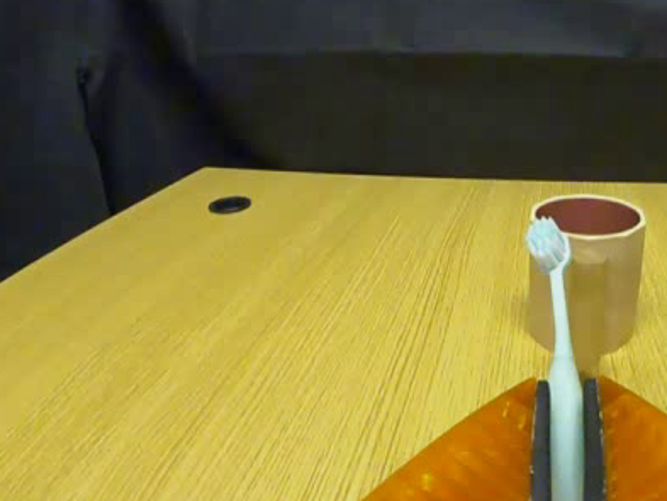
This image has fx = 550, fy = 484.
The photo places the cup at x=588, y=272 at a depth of 275mm.
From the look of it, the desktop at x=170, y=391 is 352mm from the camera.
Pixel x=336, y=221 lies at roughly 585mm from the camera.
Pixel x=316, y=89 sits 721mm from the camera.
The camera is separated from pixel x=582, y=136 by 612mm.
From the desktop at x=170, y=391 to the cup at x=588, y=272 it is 284mm.
